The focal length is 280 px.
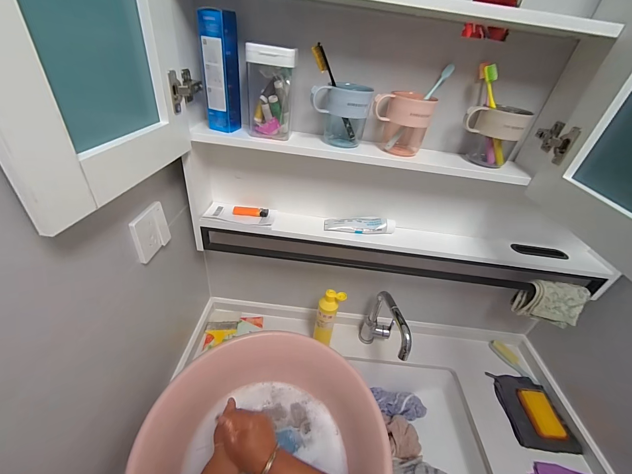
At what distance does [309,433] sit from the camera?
2.017ft

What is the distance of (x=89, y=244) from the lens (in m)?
0.383

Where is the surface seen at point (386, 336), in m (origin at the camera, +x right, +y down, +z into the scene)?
(0.215, 0.304, 0.847)

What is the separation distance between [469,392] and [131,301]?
868mm

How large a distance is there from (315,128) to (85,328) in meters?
0.525

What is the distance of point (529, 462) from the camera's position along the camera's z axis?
0.650 m

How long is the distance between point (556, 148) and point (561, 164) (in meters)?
0.037

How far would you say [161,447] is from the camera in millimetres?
478

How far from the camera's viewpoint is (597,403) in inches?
26.16

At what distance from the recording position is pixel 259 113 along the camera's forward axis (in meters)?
0.527

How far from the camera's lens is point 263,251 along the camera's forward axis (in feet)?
2.434

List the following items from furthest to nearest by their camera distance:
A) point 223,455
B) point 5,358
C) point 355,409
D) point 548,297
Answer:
point 548,297 → point 355,409 → point 223,455 → point 5,358

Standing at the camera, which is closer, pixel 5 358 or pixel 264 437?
pixel 5 358

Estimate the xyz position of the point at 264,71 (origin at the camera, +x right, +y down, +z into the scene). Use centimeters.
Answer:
(-8.9, -28.5, 47.6)

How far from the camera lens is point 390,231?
65.9 centimetres

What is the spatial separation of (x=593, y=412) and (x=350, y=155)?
85.8 centimetres

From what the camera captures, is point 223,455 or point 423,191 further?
point 423,191

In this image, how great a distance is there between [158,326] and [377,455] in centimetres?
51.6

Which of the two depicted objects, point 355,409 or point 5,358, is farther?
point 355,409

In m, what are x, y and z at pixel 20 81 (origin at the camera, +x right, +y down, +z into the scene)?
(-0.249, -0.131, 0.233)

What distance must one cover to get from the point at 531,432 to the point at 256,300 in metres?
0.835

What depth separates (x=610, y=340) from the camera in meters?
0.634

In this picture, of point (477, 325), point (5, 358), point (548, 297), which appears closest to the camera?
point (5, 358)
